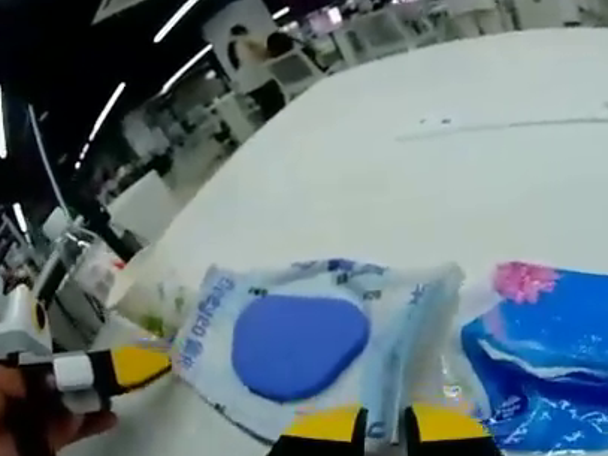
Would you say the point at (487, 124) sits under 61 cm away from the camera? yes
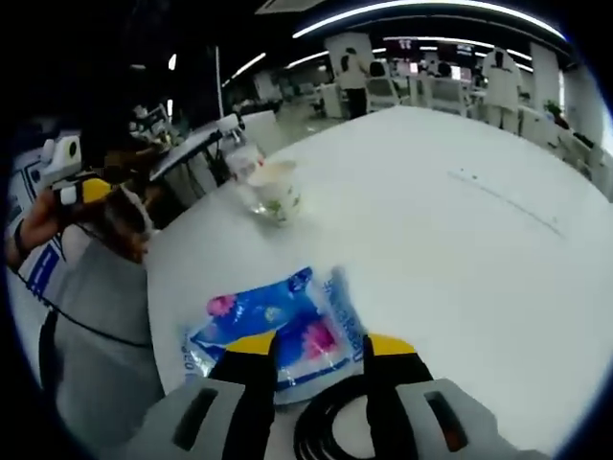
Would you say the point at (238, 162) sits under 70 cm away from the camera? yes
